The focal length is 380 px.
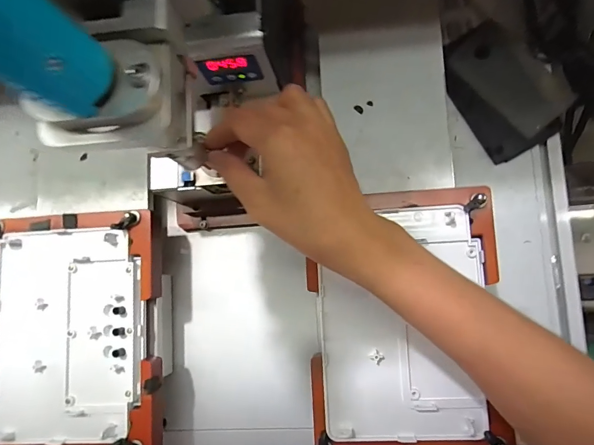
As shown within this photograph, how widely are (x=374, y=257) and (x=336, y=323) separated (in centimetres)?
11.3

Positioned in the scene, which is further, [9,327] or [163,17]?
[9,327]

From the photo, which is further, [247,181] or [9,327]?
[9,327]

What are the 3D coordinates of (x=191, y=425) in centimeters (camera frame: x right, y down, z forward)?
(-10.6, 20.8, 38.1)

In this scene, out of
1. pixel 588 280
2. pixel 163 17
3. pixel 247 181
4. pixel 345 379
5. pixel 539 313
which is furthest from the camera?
pixel 588 280

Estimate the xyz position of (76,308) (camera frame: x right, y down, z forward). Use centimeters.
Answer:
(-20.1, 8.0, 35.3)

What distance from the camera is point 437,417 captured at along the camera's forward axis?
0.29 meters

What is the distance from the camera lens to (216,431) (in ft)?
1.25

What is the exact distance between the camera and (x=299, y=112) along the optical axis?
9.87 inches

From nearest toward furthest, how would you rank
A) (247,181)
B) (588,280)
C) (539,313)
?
(247,181)
(539,313)
(588,280)

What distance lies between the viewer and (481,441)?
282 millimetres

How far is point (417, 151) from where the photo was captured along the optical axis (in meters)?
0.36

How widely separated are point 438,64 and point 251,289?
0.957 feet

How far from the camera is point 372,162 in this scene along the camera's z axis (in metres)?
0.36

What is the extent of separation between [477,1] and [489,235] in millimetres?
261

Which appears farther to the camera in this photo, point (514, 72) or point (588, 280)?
point (588, 280)

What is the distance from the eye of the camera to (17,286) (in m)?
0.37

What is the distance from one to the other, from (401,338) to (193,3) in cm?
27.3

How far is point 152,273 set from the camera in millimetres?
351

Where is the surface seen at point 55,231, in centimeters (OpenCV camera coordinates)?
(-22.4, 1.0, 36.3)

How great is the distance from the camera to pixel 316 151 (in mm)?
235

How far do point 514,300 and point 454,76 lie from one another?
9.13 inches

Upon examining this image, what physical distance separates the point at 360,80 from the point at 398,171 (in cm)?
9.9
